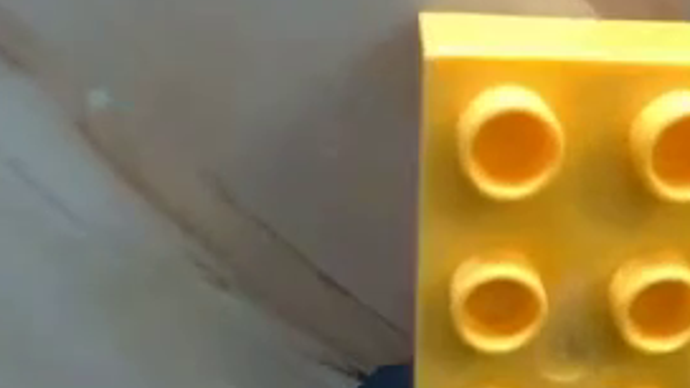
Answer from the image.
Estimate depth: the surface at (480, 244). In cm, please. about 7.9 cm
distance camera the surface at (285, 166)
In cm, please. about 9.5 cm
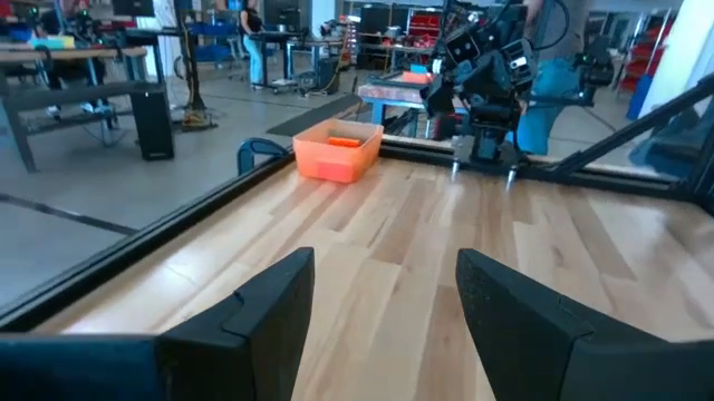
Estimate depth: the surface at (95, 211). In cm, please. about 226.7 cm
distance camera the surface at (54, 226)
In cm, please. about 207.5 cm
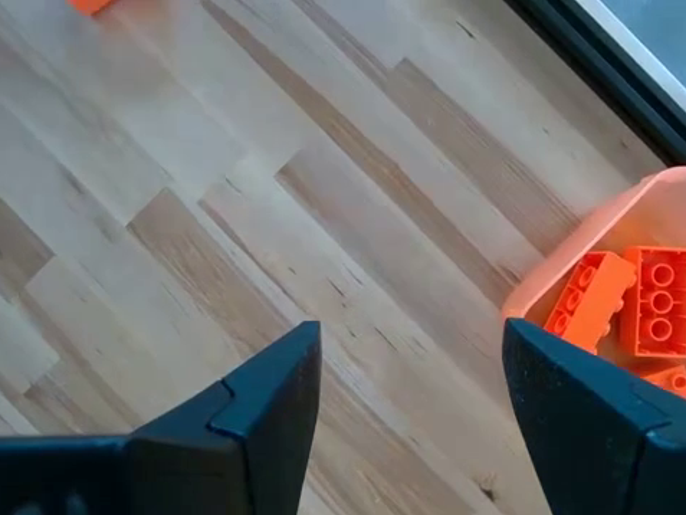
Estimate depth: the surface at (174, 389). In cm, please. about 30.8 cm
distance camera the surface at (309, 357)
In cm, please. about 9.0 cm
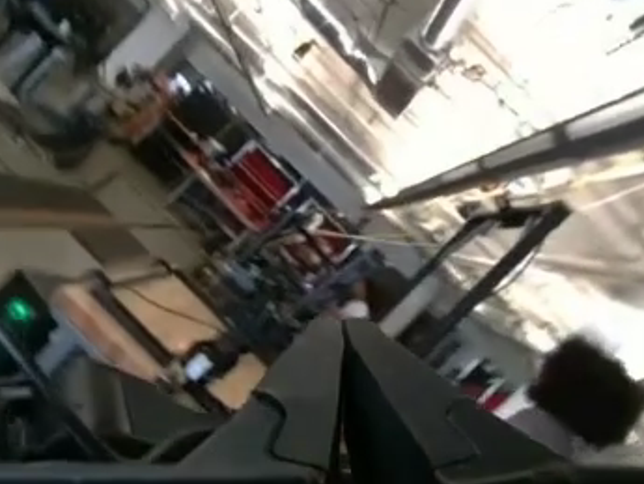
Estimate depth: the surface at (549, 144). In cm, please. about 275.1 cm
distance camera the surface at (443, 133)
In cm, please. about 492.3 cm
